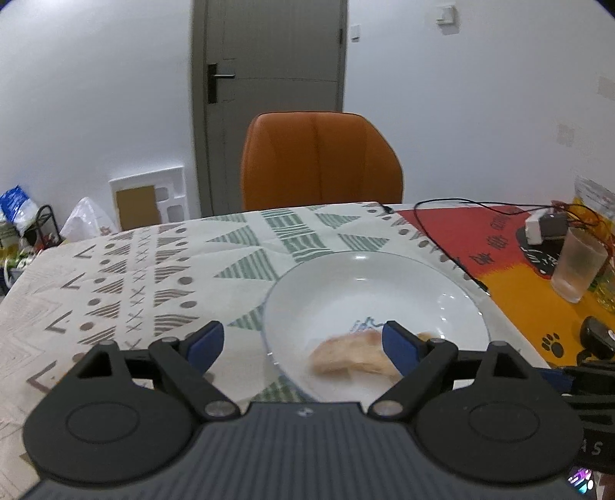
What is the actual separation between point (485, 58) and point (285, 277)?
0.956m

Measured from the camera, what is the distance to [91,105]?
3.497ft

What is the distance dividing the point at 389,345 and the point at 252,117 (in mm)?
1590

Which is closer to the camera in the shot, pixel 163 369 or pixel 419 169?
pixel 163 369

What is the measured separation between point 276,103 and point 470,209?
127.4cm

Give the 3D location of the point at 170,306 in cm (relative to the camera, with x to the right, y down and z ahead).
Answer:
(-14.4, 5.2, 27.9)

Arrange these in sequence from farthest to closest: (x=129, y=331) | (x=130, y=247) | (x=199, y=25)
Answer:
1. (x=199, y=25)
2. (x=130, y=247)
3. (x=129, y=331)

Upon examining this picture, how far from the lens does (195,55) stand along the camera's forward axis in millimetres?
1156

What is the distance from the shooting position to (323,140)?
74.6 cm

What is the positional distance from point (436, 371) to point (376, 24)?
1.577m

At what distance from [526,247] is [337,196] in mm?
518

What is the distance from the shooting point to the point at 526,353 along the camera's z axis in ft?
0.734

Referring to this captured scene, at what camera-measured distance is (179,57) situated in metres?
1.132

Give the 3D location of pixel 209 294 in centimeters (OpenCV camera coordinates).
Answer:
(-10.5, 4.1, 30.2)

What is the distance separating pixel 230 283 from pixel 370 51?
1454 mm

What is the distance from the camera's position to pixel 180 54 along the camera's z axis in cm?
112.4

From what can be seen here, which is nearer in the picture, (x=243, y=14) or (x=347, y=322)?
(x=347, y=322)

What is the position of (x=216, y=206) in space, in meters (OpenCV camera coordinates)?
(-0.527, -0.305, 1.643)

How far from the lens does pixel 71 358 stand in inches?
7.80

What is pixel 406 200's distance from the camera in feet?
3.980

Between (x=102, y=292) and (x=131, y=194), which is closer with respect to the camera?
(x=102, y=292)

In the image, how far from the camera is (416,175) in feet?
3.667

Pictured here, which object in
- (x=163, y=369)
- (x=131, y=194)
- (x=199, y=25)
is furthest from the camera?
(x=131, y=194)
